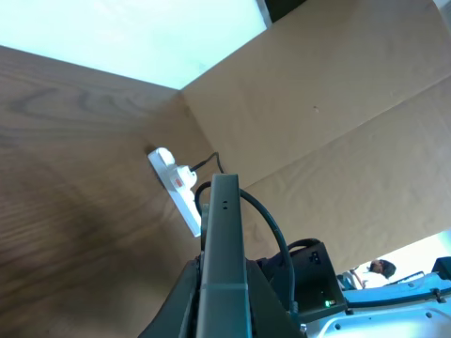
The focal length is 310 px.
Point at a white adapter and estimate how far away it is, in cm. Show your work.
Pixel: (178, 177)
Endpoints: (171, 196), (196, 181)
Size in pixels = √((196 − 171)² + (196 − 181)²) = 29 px
Physical size ≈ 6.3 cm
Depth = focal length × physical size ÷ size in pixels = 310 × 6.3 ÷ 29 = 67.3 cm
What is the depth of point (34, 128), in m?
0.423
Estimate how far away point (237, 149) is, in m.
1.056
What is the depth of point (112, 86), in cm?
67.7
